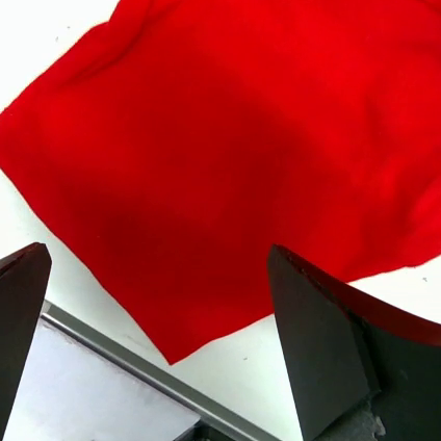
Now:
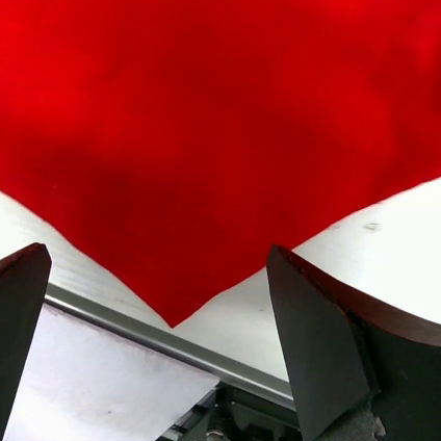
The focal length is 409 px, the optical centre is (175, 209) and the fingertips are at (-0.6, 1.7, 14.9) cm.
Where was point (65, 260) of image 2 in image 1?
[91, 299]
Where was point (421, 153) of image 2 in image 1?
[380, 251]
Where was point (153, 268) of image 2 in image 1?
[163, 313]
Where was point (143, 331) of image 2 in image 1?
[141, 366]
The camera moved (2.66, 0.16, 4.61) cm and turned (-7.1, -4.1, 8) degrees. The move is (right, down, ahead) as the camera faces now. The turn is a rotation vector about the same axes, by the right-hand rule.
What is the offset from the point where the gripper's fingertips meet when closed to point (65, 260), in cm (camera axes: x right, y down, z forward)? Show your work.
In image 1: (91, 299)
Lens distortion: small
Corrected for the turn = (91, 299) rotated by (7.1, 4.1, -8) degrees = (132, 255)
Disparity in x = 132 - 65 = 67 px
Pixels from centre = 132 - 175 = -43 px
Depth = (focal length * move right - pixels from centre * move ahead) / disparity = (409 * 2.66 - (-43) * 4.61) / 67 = (1087.94 - (-198.23)) / 67 = 1286.17 / 67 = 19.2 cm
Right of the camera = (x - centre x) * depth / focal length = (65 - 175) * 19.2 / 409 = -5.2 cm
Down from the camera = (y - centre y) * depth / focal length = (260 - 209) * 19.2 / 409 = 2.4 cm
From the fingertips = (right, down, depth) - fingertips = (-5.2, 2.4, 19.2) - (-0.6, 1.7, 14.9) = (-4.6, 0.7, 4.3) cm
If I closed now, would that point be between the fingertips? no
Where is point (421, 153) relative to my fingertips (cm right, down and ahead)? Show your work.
In image 1: (380, 251)
Lens distortion: small, but the shift is too small to rely on once the turn is undone
Depth by eye ≈ 14.4 cm
Right of the camera = (x - centre x) * depth / focal length = (421 - 175) * 14.4 / 409 = 8.7 cm
Down from the camera = (y - centre y) * depth / focal length = (153 - 209) * 14.4 / 409 = -2.0 cm
From the fingertips = (right, down, depth) - fingertips = (8.7, -2.0, 14.4) - (-0.6, 1.7, 14.9) = (9.3, -3.7, -0.5) cm
If I closed now, would that point be between the fingertips? no
